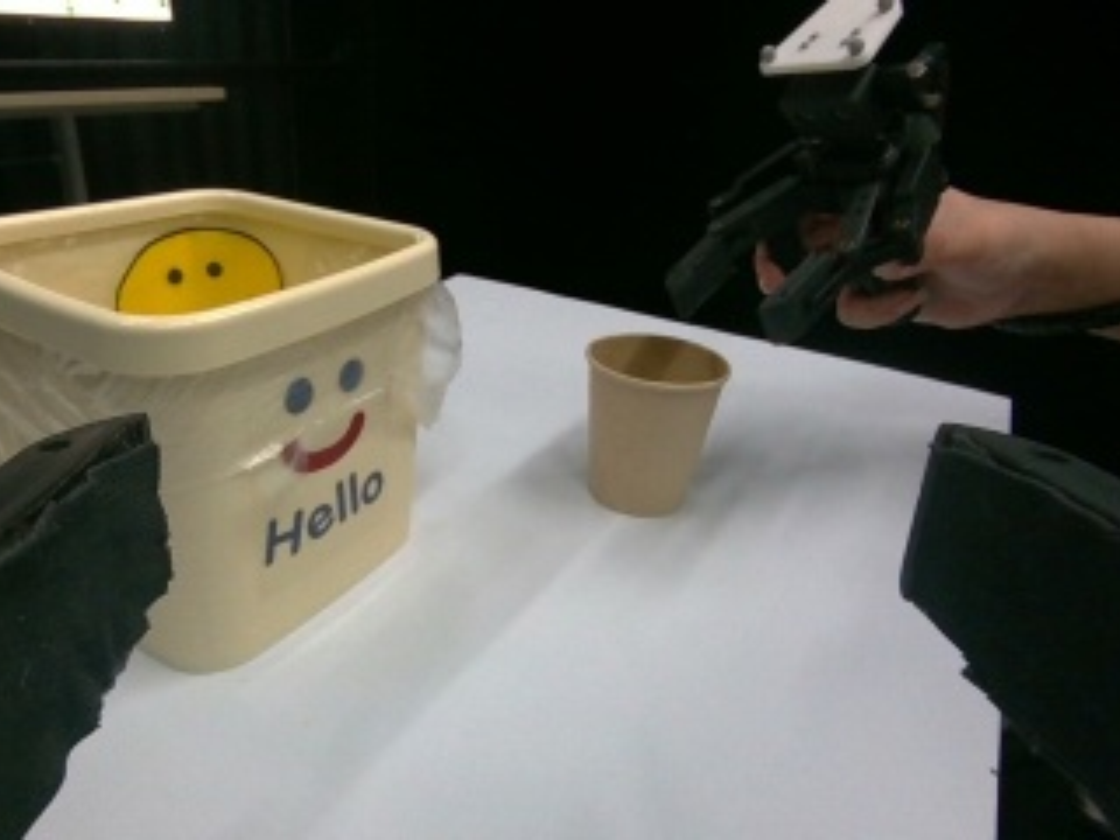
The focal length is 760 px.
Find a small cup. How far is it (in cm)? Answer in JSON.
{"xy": [656, 453], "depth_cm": 38.6}
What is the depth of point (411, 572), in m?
0.360
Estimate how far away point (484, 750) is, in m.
0.270
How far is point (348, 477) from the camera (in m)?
0.318
